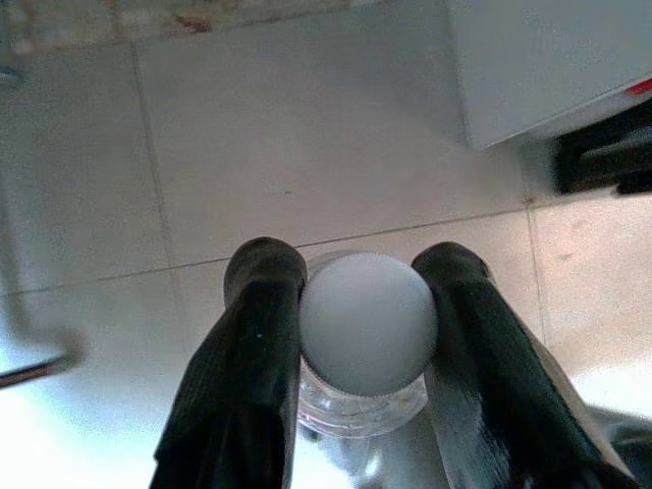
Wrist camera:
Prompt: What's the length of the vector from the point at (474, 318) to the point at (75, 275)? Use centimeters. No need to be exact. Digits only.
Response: 69

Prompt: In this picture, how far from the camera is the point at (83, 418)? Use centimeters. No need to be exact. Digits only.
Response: 64

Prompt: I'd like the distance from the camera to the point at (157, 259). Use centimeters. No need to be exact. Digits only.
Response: 64

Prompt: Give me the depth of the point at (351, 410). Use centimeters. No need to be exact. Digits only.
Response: 11

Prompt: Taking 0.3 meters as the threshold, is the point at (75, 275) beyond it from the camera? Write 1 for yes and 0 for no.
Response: 1

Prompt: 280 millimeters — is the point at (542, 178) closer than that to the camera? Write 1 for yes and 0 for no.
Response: 0

